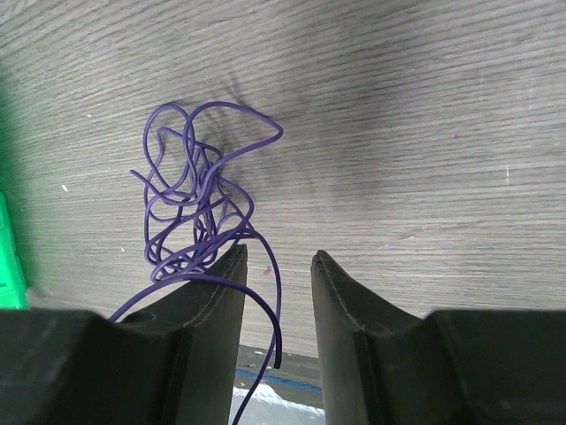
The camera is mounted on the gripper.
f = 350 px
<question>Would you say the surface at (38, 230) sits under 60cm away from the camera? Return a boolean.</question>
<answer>true</answer>
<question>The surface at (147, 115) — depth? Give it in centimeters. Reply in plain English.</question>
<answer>The surface at (147, 115) has a depth from the camera of 16.5cm.</answer>
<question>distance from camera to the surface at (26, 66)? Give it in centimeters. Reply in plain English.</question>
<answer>The camera sees the surface at (26, 66) at a depth of 16.9cm.</answer>
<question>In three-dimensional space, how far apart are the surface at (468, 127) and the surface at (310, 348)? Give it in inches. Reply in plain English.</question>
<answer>The surface at (468, 127) and the surface at (310, 348) sit about 8.4in from each other.</answer>
